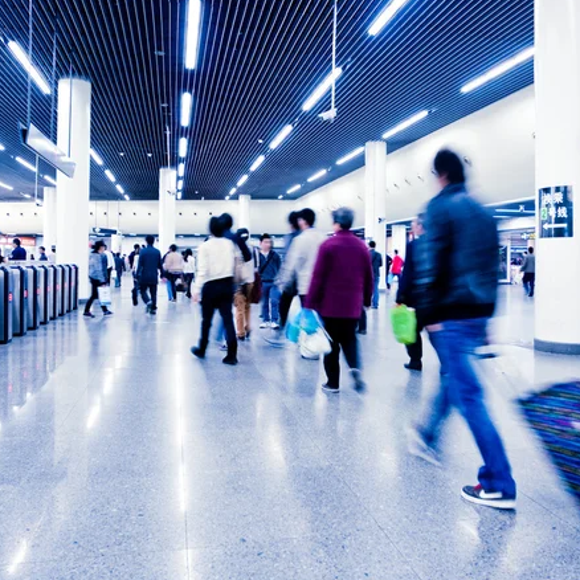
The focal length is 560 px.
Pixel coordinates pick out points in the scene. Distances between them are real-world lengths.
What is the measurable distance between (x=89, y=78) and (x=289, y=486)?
12440 millimetres

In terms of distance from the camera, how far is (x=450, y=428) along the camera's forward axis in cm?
371

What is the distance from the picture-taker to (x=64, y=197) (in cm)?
1259

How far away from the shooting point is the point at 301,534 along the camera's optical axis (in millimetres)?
2318

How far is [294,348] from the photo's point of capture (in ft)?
24.2

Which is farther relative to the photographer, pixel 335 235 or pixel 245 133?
pixel 245 133

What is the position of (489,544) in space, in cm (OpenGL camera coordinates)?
(78, -99, -223)

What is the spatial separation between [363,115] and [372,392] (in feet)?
41.7

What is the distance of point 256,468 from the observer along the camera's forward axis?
3.04 metres

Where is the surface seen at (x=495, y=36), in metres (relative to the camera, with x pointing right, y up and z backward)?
(3.84, 4.74, -10.17)

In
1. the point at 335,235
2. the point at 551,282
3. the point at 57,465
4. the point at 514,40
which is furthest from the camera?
the point at 514,40

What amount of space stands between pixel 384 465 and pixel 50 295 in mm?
8919

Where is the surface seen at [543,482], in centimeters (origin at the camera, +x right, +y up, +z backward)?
(128, -97, -287)

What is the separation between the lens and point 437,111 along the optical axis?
51.0 feet

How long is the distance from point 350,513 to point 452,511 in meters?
0.45

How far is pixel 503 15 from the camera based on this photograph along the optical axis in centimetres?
928

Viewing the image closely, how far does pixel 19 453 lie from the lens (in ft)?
10.6

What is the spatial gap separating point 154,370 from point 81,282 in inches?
354

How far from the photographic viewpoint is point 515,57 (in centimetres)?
1119

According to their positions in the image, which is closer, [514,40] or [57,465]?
[57,465]

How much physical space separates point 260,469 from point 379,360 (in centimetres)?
354

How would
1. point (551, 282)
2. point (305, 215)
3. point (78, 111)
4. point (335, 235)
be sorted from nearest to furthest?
point (335, 235) < point (305, 215) < point (551, 282) < point (78, 111)

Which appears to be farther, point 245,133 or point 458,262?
point 245,133
